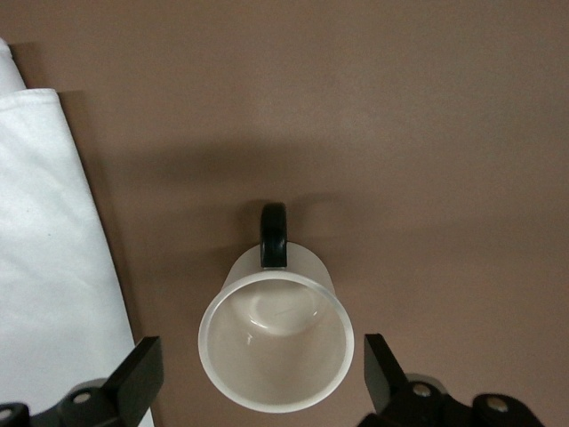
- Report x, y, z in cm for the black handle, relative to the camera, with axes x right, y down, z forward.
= (-0.8, 0.2, 22.3)
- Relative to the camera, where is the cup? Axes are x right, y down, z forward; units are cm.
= (-0.9, 10.6, 29.0)
